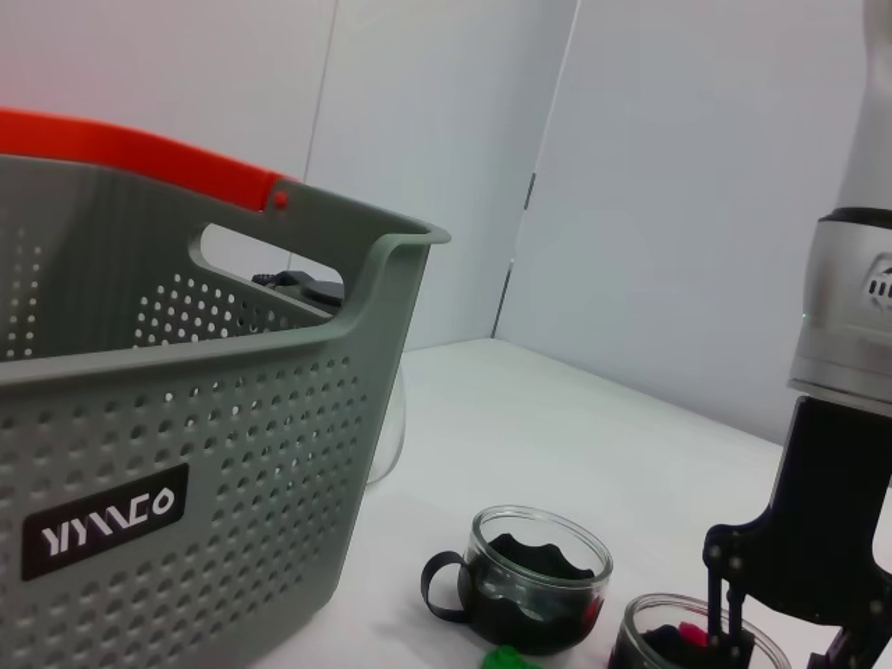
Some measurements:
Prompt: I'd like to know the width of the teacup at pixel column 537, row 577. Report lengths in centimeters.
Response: ~7.2 centimeters

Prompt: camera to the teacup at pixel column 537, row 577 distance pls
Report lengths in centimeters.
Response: ~40.6 centimeters

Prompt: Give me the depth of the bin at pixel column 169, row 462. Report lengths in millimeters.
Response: ~274 millimeters

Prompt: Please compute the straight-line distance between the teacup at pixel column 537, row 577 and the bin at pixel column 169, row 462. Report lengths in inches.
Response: ~7.9 inches

